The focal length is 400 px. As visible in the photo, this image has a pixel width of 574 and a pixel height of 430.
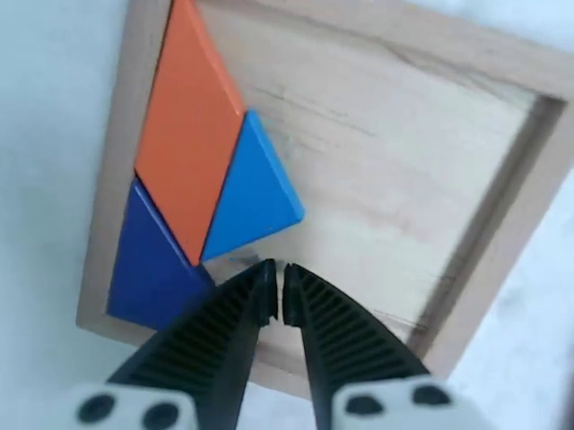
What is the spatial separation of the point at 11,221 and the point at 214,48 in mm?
90

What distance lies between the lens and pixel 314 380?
91mm

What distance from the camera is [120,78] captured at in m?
0.110

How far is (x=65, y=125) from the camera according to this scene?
121mm

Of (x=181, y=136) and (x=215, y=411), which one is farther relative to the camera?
(x=181, y=136)

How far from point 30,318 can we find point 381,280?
126 mm

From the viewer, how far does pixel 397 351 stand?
3.48 inches

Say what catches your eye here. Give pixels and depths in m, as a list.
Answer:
- light blue triangle (252, 193): 0.115 m
- wooden tray (528, 233): 0.115 m
- dark blue triangle (152, 270): 0.127 m
- orange parallelogram (188, 135): 0.112 m

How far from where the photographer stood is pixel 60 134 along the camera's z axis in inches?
4.80

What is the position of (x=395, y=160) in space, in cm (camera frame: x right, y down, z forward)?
(2.8, -1.6, 11.5)

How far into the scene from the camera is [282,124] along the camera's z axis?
115 millimetres

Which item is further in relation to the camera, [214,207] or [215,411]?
[214,207]

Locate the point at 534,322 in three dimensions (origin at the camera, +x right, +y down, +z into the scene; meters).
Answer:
(0.076, 0.034, 0.129)

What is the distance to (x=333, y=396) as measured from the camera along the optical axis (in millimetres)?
78

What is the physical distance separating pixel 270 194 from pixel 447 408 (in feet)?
0.223

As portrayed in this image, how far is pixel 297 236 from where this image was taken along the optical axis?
125 millimetres

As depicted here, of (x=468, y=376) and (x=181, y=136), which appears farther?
(x=468, y=376)
